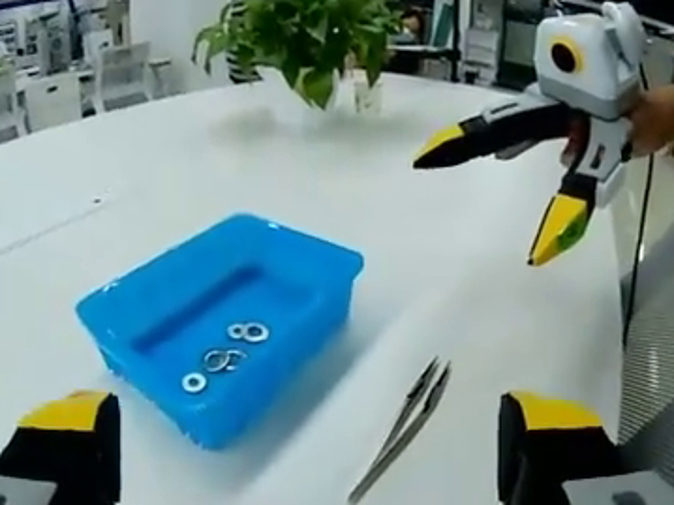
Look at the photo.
Compared with the spot at pixel <209, 363>, the spot at pixel <404, 213> is farther from the lens by 21.7 cm.
When the spot at pixel <607, 179> and the spot at pixel <184, 502> are compared by distance to the camera, the closer is the spot at pixel <184, 502>.
The camera is separated from the spot at pixel <94, 378> by 22.5 cm.
Measured from the camera, the spot at pixel <485, 413> is 22.9 cm away.
Seen from the camera, the spot at pixel <196, 365> lies at a depth of 24.7 cm.
The actual distance between the spot at pixel <94, 378> and the spot at pixel <404, 213> is close to 36.9 cm.
